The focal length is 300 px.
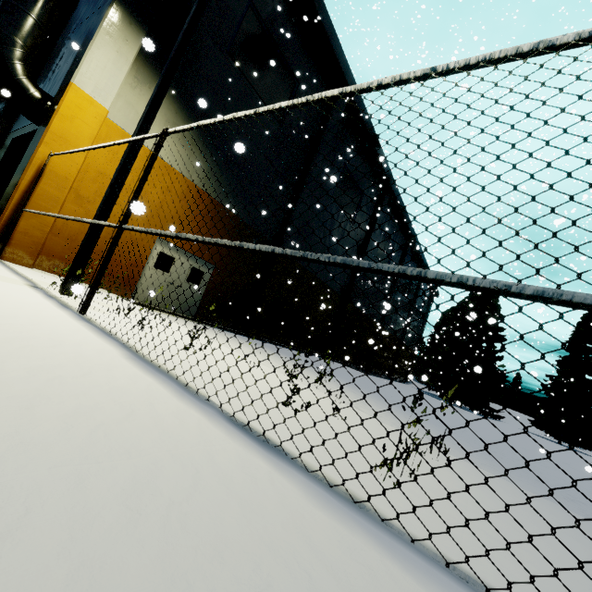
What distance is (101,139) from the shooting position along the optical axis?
29.5 feet

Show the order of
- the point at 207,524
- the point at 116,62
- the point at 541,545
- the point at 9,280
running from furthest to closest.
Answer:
1. the point at 116,62
2. the point at 9,280
3. the point at 541,545
4. the point at 207,524

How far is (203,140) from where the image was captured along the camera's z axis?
11617 millimetres

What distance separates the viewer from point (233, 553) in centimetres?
100

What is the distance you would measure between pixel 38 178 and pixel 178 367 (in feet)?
26.1

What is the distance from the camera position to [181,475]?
51.8 inches

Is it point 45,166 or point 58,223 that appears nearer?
point 45,166

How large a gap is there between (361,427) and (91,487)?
296 cm

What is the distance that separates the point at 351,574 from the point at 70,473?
110cm

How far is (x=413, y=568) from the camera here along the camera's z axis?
1.26m

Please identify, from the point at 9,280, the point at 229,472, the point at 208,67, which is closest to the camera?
the point at 229,472

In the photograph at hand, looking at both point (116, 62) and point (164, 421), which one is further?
point (116, 62)

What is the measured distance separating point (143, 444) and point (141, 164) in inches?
432

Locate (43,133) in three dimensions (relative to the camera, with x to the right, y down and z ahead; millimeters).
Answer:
(-6483, -4175, 7613)

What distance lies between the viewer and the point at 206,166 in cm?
1196

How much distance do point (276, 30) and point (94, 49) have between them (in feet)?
28.3

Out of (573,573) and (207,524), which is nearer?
(207,524)

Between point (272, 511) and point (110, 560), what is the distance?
0.66 meters

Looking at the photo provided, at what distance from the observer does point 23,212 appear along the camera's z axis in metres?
7.59

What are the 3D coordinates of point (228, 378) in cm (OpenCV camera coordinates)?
(-80, 98, 350)

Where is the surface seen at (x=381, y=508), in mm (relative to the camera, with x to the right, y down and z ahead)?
(491, 1218, 1698)

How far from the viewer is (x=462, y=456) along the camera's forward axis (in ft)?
15.8

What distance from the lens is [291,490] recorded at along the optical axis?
1538mm
